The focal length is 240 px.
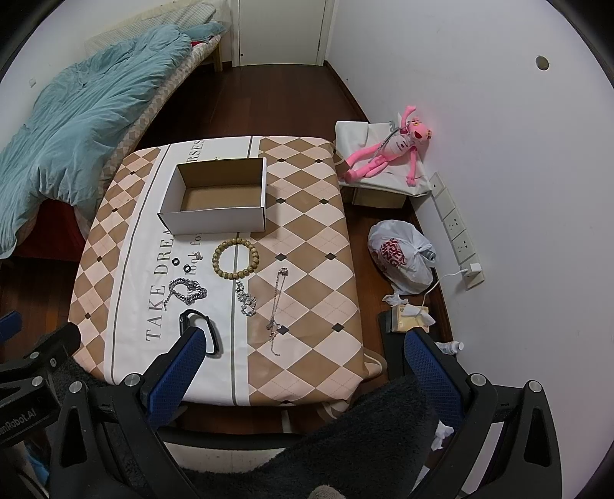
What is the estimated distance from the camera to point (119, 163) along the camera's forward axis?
0.52 m

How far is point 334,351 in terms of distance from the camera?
335 mm

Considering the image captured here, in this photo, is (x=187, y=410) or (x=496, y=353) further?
(x=187, y=410)

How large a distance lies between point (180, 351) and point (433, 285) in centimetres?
93.5

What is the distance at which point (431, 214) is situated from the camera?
0.82 m

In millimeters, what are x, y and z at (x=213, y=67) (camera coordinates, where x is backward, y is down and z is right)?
(-1641, -1945, -917)

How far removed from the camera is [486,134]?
466mm

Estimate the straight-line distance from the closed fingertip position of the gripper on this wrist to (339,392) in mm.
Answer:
245

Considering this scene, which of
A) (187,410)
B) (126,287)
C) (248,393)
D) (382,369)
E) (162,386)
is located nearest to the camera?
(162,386)

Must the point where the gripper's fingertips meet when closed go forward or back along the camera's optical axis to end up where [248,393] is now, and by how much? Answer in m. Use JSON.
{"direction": "forward", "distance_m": 0.167}

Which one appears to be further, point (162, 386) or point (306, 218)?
point (306, 218)

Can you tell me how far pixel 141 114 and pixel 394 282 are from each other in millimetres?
1127

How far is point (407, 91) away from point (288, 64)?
174.2 centimetres

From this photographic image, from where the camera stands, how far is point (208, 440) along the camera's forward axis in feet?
0.93

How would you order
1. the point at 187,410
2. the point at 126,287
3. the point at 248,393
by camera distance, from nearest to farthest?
the point at 248,393 → the point at 126,287 → the point at 187,410

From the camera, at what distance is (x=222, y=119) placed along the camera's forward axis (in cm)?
124.8

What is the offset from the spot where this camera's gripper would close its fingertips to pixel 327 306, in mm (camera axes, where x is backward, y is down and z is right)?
(-234, 34, 34)

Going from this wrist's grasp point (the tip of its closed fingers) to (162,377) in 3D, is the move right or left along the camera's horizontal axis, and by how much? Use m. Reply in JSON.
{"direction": "left", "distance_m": 0.054}

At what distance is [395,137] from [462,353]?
858 mm

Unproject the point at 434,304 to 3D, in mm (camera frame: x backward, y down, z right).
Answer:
(-812, 167, 501)

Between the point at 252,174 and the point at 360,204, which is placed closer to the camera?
the point at 252,174

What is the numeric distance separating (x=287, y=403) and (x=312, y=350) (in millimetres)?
94

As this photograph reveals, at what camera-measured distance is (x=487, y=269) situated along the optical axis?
55.8 cm

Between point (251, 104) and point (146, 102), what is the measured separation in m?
0.94

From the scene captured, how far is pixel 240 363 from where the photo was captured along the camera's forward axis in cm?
31.4

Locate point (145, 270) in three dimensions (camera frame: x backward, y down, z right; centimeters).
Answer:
(-35.4, 1.5, -28.6)

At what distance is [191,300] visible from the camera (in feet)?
1.12
